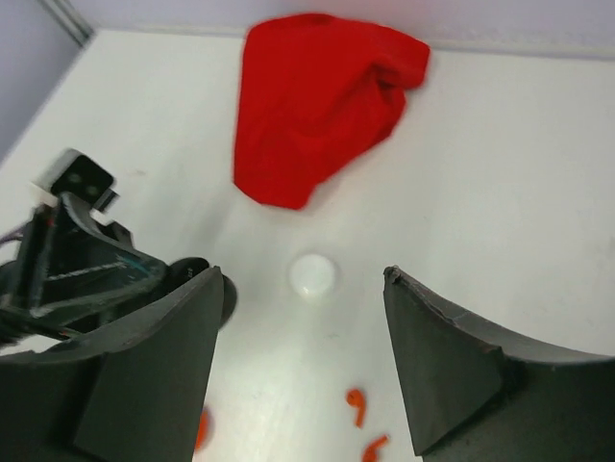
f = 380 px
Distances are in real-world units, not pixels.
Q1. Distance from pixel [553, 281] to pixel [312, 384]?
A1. 246 millimeters

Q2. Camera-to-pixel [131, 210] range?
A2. 495 millimeters

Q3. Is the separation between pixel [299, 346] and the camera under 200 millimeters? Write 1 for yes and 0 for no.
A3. 0

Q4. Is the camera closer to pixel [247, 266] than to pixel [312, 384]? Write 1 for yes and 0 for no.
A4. 0

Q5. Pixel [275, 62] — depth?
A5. 464 millimeters

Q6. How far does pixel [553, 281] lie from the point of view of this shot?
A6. 348 millimeters

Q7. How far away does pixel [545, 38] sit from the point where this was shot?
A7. 436 millimeters

